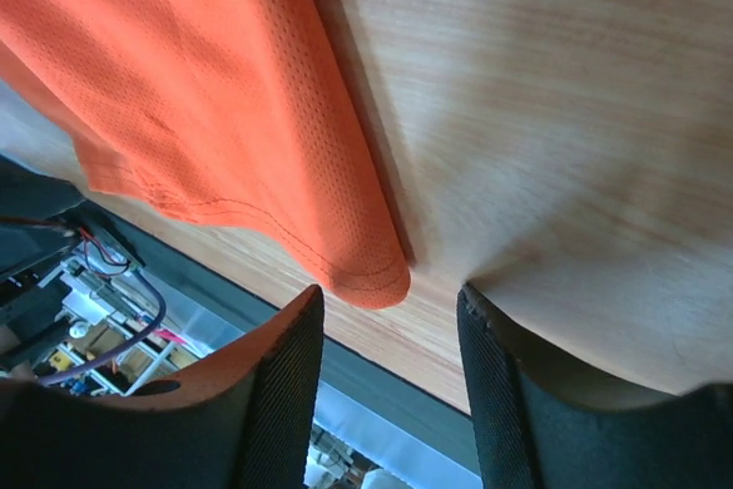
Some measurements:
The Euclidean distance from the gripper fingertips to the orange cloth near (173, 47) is 90 mm.
